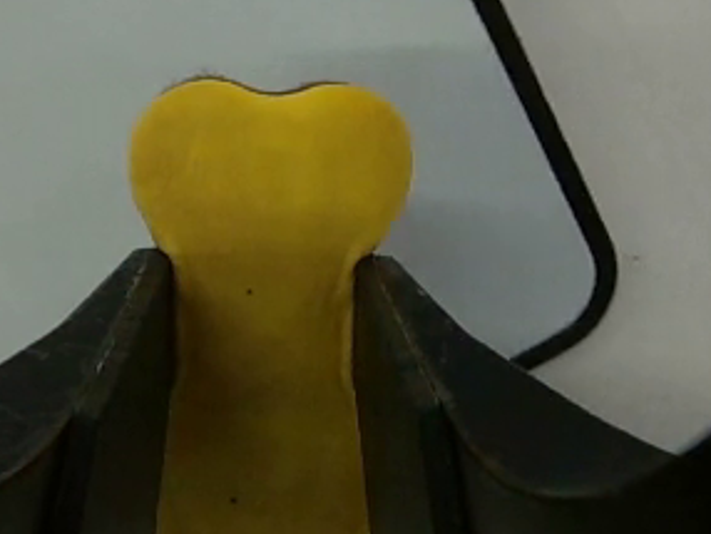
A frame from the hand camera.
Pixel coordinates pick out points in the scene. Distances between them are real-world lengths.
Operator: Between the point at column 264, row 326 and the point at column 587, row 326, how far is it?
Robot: 0.134 m.
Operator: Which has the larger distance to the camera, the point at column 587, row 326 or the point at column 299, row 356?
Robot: The point at column 587, row 326.
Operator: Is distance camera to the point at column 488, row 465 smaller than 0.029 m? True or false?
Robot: False.
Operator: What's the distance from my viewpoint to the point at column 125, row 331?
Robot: 0.107 m.
